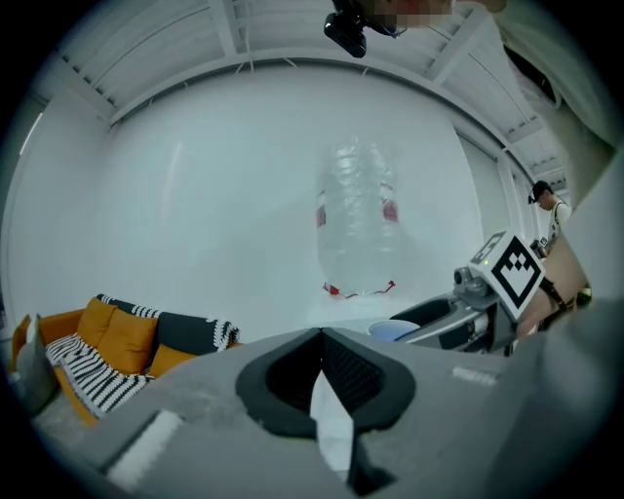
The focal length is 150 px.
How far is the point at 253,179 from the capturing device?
0.73 metres

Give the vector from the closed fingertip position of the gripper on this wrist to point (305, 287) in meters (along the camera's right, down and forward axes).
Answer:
(-0.054, 0.123, 0.601)

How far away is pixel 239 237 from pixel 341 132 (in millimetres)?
936

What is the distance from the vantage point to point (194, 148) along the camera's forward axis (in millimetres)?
704

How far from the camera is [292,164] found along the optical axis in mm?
760

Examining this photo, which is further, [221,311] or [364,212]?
[221,311]

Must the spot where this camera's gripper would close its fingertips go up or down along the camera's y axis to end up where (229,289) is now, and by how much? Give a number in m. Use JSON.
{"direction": "down", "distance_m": 0.138}

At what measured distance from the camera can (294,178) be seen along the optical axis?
0.75 meters

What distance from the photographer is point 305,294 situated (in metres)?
0.71

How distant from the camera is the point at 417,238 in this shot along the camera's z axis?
2.652ft

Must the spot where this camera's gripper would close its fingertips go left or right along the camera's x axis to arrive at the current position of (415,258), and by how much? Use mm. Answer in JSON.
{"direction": "right", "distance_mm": 605}

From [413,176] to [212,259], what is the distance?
1367 mm

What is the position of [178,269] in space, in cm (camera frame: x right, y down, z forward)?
(-75.6, 9.6, 64.4)

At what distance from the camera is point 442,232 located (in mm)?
843

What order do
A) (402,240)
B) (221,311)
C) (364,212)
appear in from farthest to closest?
(402,240) > (221,311) > (364,212)

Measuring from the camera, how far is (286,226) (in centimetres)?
72.6

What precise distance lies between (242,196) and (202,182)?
29.6 centimetres

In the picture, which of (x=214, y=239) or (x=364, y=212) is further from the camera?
(x=214, y=239)

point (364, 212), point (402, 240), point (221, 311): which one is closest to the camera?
point (364, 212)

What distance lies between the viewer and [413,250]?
796 mm

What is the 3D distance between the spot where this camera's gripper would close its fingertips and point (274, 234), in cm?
65.8

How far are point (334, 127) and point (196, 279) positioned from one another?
4.167ft

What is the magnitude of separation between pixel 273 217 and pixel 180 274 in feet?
2.01

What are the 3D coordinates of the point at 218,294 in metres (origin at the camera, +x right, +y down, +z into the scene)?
(-0.494, 0.220, 0.664)

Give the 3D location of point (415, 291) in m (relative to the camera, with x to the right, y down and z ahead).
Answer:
(0.612, 0.242, 0.778)

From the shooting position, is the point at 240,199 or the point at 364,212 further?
the point at 240,199

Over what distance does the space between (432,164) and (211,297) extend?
1796mm
